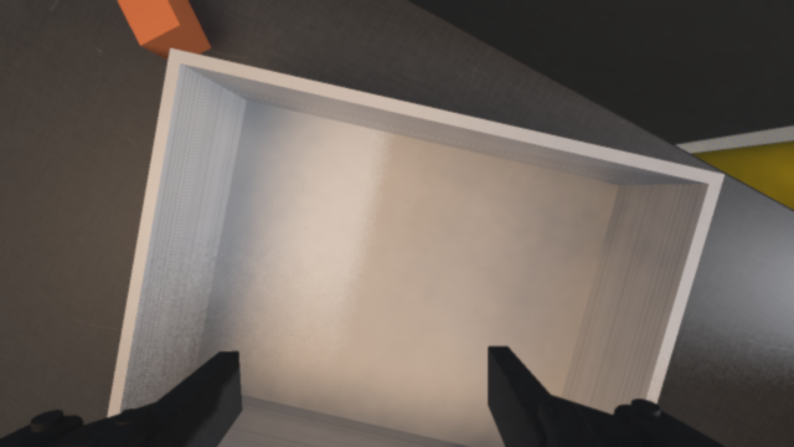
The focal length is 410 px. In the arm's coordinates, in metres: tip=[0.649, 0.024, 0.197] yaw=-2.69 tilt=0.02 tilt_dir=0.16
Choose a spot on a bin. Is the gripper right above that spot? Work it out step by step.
Bin: pixel (395, 261)
Where the gripper would land: (389, 260)
Offset right in the image ≈ 0.004 m
Offset up in the image ≈ 0.000 m
Image right, in the arm's axes = (cos(yaw), sin(yaw)) = (cos(-2.69), sin(-2.69)) = (-0.900, -0.436)
Image up, in the arm's axes = (-sin(yaw), cos(yaw)) = (0.436, -0.900)
Move = offset right * image right + offset up * image up = 0.004 * (-0.900, -0.436) + 0.000 * (0.436, -0.900) = (-0.004, -0.002) m
Target = tip + move = (0.649, 0.024) + (-0.004, -0.002) = (0.645, 0.022) m
Distance to move = sqrt((-0.004)^2 + (-0.002)^2) = 0.004 m
Lined up (within 0.02 m)? 0.004 < 0.02, so yes
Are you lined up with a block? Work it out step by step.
Block: pixel (165, 26)
Where the gripper would land: (389, 260)
Offset right in the image ≈ -0.129 m
Offset up in the image ≈ 0.151 m
Image right, in the arm's axes = (cos(yaw), sin(yaw)) = (cos(-2.69), sin(-2.69)) = (-0.900, -0.436)
Image up, in the arm's axes = (-sin(yaw), cos(yaw)) = (0.436, -0.900)
Move = offset right * image right + offset up * image up = -0.129 * (-0.900, -0.436) + 0.151 * (0.436, -0.900) = (0.182, -0.080) m
Target = tip + move = (0.649, 0.024) + (0.182, -0.080) = (0.831, -0.056) m
Distance to move = sqrt(0.182^2 + (-0.080)^2) = 0.199 m
Lined up (within 0.02 m)? 0.199 >= 0.02, so no
